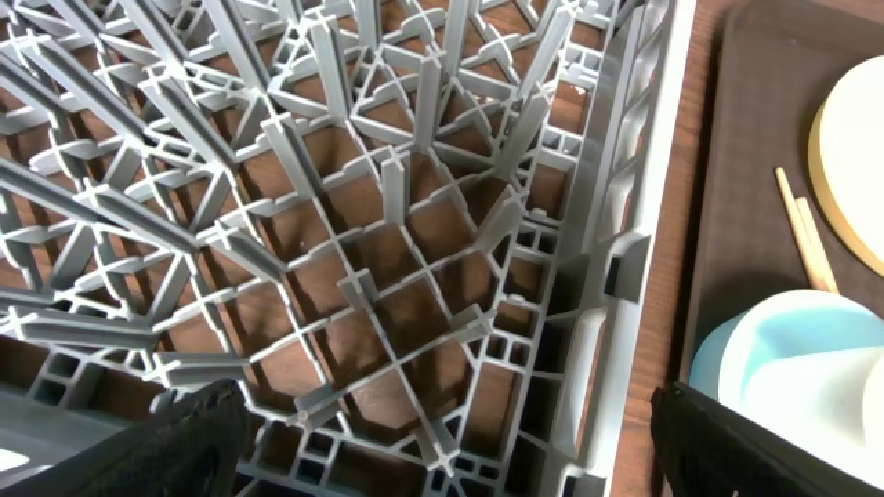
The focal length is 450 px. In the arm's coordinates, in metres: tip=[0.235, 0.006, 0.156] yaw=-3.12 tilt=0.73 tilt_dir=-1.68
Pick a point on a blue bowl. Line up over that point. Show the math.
Blue bowl: at (758, 336)
Where the gripper would land: (408, 386)
Error right in the picture ≈ 0.196 m
Error up in the picture ≈ 0.027 m
Picture right, in the arm's axes = (cos(yaw), sin(yaw)) = (cos(-3.12), sin(-3.12)) = (-1.000, -0.022)
Picture up, in the arm's axes = (-sin(yaw), cos(yaw)) = (0.022, -1.000)
Move = error right · picture right + error up · picture up = 0.196 · (-1.000, -0.022) + 0.027 · (0.022, -1.000) = (-0.195, -0.031) m
Target = tip + move = (0.235, 0.006) + (-0.195, -0.031) = (0.040, -0.025) m
Distance to move = √((-0.195)² + (-0.031)²) = 0.197 m
Lined up already (within 0.02 m)? 0.197 ≥ 0.02, so no
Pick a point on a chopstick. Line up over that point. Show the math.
Chopstick: at (804, 228)
Where the gripper would land: (408, 386)
Error right in the picture ≈ 0.262 m
Error up in the picture ≈ 0.101 m
Picture right, in the arm's axes = (cos(yaw), sin(yaw)) = (cos(-3.12), sin(-3.12)) = (-1.000, -0.022)
Picture up, in the arm's axes = (-sin(yaw), cos(yaw)) = (0.022, -1.000)
Move = error right · picture right + error up · picture up = 0.262 · (-1.000, -0.022) + 0.101 · (0.022, -1.000) = (-0.260, -0.107) m
Target = tip + move = (0.235, 0.006) + (-0.260, -0.107) = (-0.025, -0.101) m
Distance to move = √((-0.260)² + (-0.107)²) = 0.281 m
Lined up already (within 0.02 m)? 0.281 ≥ 0.02, so no
